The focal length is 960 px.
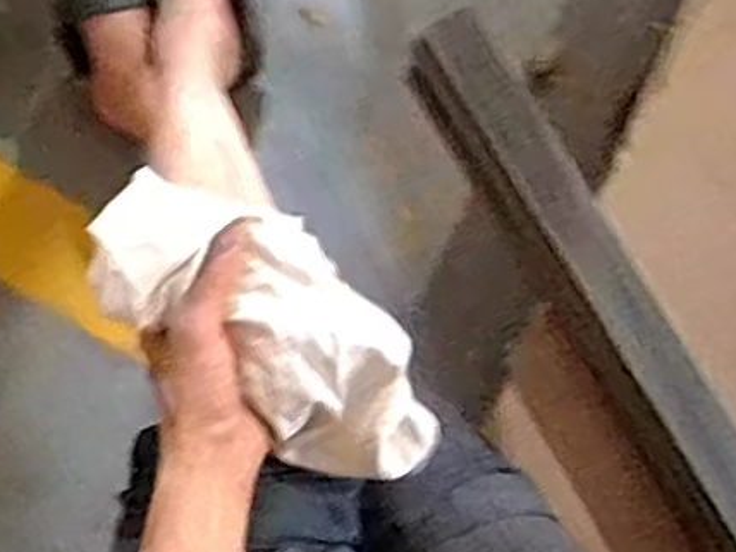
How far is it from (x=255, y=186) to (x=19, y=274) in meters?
0.28

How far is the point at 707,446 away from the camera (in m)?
0.75

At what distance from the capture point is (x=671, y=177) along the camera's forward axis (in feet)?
2.96

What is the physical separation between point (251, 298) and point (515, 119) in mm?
370

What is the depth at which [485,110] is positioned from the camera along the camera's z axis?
0.81 metres

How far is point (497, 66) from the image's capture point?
0.82 meters

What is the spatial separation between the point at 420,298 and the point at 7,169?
42.3cm

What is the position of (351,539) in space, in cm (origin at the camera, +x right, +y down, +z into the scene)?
(-1.0, 15.6, 55.6)

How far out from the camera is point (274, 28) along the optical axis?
105.0 centimetres

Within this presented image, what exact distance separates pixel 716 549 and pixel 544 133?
0.34 meters

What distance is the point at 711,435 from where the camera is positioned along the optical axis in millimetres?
748

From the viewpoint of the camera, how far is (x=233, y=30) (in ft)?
2.95

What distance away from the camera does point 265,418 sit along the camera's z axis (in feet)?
1.69

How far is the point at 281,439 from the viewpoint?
52.1 cm

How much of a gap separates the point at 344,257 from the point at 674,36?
0.34 metres

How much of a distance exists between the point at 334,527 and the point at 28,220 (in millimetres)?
523

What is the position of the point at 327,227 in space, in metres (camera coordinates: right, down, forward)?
(-0.045, -0.046, 0.996)

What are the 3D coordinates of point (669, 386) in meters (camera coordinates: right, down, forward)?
(0.222, 0.087, 0.760)
